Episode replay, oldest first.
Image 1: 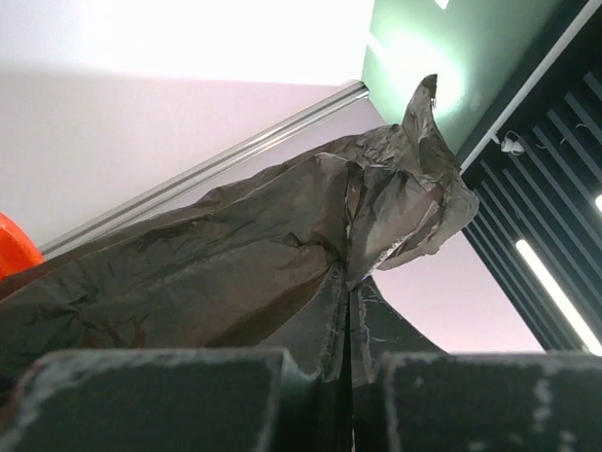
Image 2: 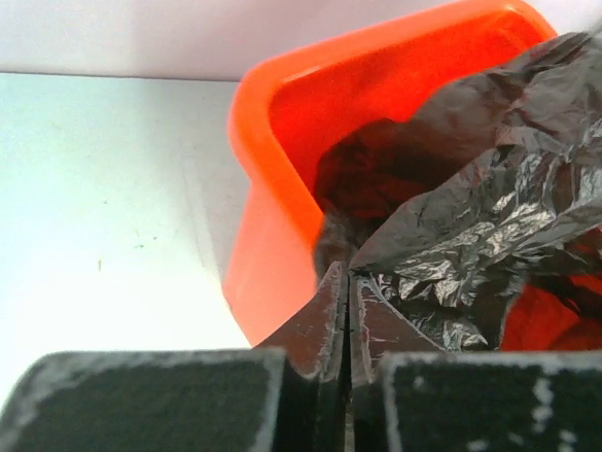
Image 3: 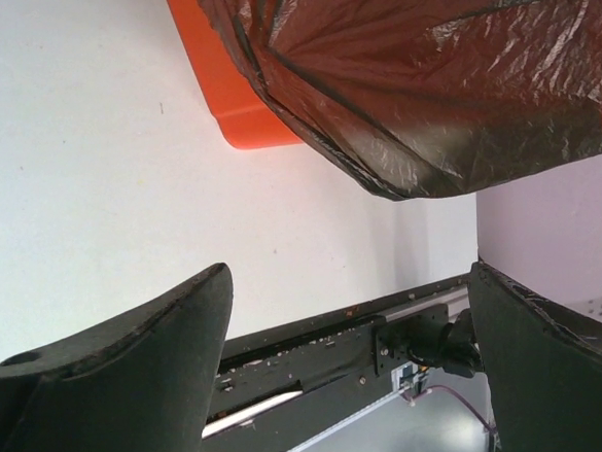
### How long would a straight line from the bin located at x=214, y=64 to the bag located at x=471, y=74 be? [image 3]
299 millimeters.

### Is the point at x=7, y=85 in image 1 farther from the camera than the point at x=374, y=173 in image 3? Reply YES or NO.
YES.

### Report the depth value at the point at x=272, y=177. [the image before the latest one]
228 millimeters.

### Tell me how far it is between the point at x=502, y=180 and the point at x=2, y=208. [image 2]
577 millimeters.

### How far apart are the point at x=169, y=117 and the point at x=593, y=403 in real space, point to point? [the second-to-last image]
675 millimeters.

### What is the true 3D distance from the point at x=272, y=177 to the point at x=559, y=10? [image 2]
722 millimeters.

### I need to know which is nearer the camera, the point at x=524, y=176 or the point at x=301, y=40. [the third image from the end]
The point at x=301, y=40.

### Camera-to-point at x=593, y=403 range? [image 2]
29 millimeters.

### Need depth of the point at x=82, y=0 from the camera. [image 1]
518 millimeters.

